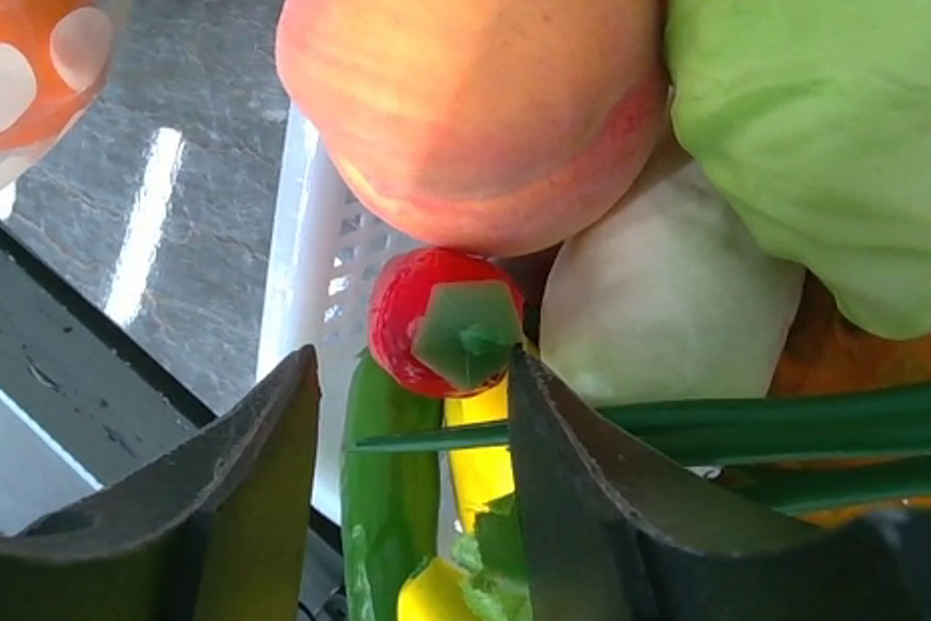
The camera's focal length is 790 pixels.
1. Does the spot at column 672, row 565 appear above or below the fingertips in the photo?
Below
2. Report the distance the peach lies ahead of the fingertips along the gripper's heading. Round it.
3 centimeters
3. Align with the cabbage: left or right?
Right
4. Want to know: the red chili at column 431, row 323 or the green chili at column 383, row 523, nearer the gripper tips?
The red chili
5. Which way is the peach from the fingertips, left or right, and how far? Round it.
Right: 1 centimeter
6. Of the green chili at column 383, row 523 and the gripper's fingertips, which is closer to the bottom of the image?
The green chili at column 383, row 523
